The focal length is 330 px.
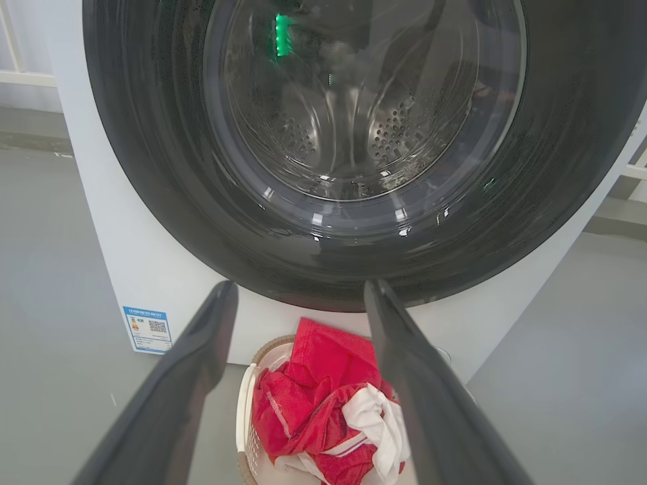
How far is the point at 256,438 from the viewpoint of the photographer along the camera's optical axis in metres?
0.434

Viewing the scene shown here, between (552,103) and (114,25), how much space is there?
0.387 meters

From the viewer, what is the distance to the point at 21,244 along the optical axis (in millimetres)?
757

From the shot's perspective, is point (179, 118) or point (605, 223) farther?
point (605, 223)

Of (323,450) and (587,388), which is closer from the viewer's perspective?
(323,450)

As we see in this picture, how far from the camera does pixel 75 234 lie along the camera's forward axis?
82.0cm

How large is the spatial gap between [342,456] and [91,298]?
0.611m

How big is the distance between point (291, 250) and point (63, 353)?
52.1cm

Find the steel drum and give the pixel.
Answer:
(340,128)

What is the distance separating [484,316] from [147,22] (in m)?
0.543

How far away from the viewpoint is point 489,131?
1.130 ft

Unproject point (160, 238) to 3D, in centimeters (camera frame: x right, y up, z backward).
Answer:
(-21.7, 0.5, -42.6)

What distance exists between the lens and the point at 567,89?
0.297 metres

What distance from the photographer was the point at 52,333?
0.594m

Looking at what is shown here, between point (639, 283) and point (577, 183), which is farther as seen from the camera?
point (639, 283)

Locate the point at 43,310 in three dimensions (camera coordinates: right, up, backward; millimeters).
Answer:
(-585, -143, -630)

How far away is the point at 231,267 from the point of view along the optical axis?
40.1 cm

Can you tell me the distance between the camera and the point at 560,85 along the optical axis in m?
0.298
